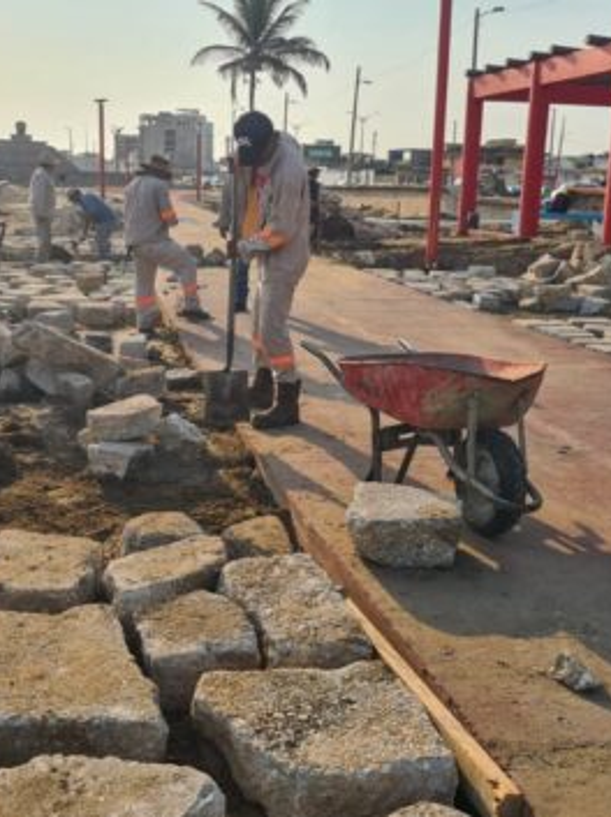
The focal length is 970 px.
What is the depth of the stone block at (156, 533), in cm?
374.6
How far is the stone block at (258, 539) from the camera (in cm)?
379.5
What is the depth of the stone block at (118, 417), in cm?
477.7
